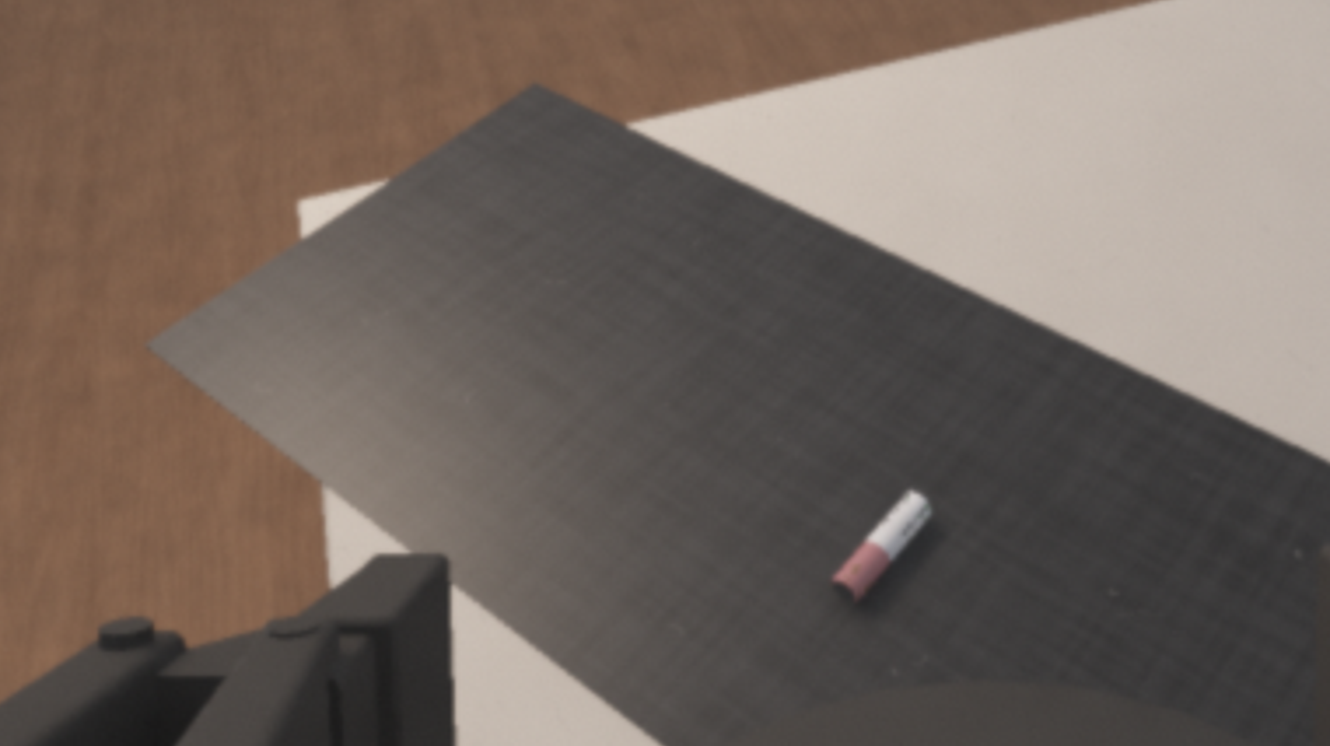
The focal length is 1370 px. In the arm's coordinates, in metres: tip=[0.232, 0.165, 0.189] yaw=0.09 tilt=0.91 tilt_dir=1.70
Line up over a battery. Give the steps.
Battery: pixel (880, 548)
Where the gripper would land if lowered vertically: below the image
Error right in the image ≈ 0.009 m
Error up in the image ≈ 0.189 m
Image right, in the arm's axes = (cos(yaw), sin(yaw)) = (cos(0.09), sin(0.09)) = (0.996, 0.090)
Image up, in the arm's axes = (-sin(yaw), cos(yaw)) = (-0.090, 0.996)
Move = error right * image right + error up * image up = 0.009 * (0.996, 0.090) + 0.189 * (-0.090, 0.996) = (-0.008, 0.189) m
New position = tip + move = (0.232, 0.165) + (-0.008, 0.189) = (0.224, 0.354) m
Distance to move = sqrt((-0.008)^2 + 0.189^2) = 0.189 m
Lined up before the move (within 0.02 m)? 0.189 >= 0.02, so no
